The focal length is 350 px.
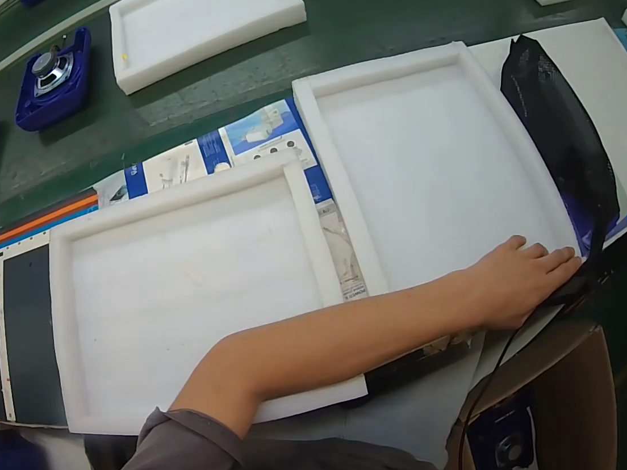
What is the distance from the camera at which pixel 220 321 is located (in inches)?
14.59

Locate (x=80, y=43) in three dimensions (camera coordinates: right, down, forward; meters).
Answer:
(-0.447, -0.386, 0.502)

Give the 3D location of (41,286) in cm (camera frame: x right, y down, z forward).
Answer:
(-41.2, 9.3, 41.5)

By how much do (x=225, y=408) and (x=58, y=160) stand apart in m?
0.506

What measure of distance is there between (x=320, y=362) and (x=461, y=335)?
0.188 m

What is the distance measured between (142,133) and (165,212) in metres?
0.168

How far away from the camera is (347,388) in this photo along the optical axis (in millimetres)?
324

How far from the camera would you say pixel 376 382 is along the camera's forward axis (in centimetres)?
59.6

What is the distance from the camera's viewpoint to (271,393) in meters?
0.298

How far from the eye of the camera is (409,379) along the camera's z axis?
60.3 cm

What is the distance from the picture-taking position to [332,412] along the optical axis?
0.576 meters

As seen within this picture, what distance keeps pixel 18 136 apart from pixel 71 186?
0.876 feet

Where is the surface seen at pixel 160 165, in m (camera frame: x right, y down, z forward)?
(-0.215, -0.099, 0.454)

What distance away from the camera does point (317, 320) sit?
0.301 m

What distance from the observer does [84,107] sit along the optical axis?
0.505 meters

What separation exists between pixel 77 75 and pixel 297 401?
660mm

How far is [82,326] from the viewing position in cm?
36.1
